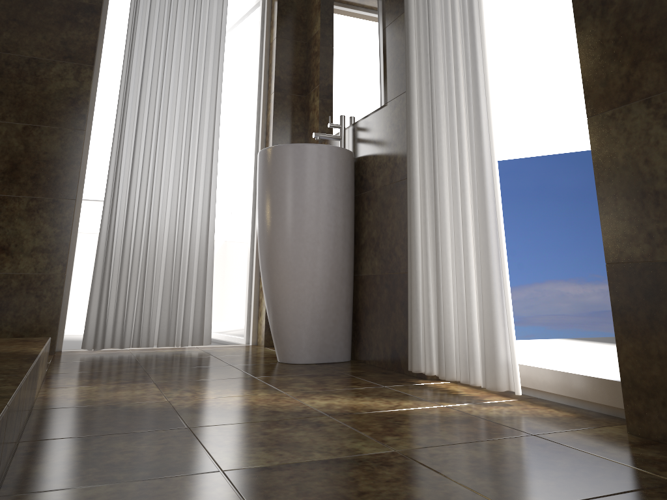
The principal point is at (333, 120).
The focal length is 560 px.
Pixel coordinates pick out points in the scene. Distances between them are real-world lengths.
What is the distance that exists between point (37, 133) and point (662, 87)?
8.87 feet

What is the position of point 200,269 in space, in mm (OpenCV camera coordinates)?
(-678, 763, 2877)

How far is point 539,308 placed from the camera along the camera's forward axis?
14897 millimetres

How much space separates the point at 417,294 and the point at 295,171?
75 centimetres

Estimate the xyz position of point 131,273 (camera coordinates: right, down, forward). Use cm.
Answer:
(-99, 75, 276)

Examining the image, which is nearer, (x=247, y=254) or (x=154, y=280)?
(x=154, y=280)

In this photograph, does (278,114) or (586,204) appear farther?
(586,204)

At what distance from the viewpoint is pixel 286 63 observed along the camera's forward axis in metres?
3.46

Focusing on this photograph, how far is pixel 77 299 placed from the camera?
15.9 feet

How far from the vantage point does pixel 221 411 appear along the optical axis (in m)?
1.41

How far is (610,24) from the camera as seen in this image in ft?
4.55

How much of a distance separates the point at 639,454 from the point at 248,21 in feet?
11.0

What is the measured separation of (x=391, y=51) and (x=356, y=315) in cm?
116

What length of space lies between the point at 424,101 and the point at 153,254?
161 cm

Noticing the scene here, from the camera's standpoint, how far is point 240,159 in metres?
3.64

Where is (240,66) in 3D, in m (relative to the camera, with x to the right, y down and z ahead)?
(-0.64, -0.37, 3.90)

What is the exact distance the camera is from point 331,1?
3.21 metres

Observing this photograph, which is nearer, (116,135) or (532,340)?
(116,135)

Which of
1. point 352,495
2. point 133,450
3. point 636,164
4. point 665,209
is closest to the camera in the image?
point 352,495

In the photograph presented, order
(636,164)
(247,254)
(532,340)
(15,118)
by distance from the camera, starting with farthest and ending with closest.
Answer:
(532,340), (247,254), (15,118), (636,164)

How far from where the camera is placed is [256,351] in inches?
108

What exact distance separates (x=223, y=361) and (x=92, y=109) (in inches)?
60.3

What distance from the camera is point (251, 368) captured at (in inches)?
85.2
